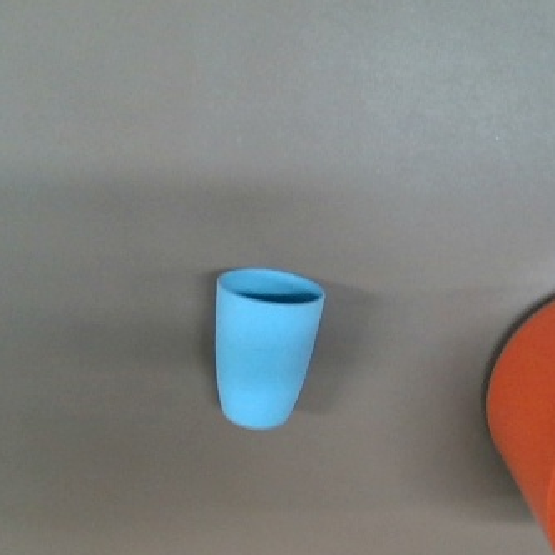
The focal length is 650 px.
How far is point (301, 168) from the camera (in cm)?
46.8
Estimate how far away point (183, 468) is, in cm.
55.8
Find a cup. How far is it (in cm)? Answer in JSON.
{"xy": [269, 308], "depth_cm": 43.1}
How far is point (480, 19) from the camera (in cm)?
43.0
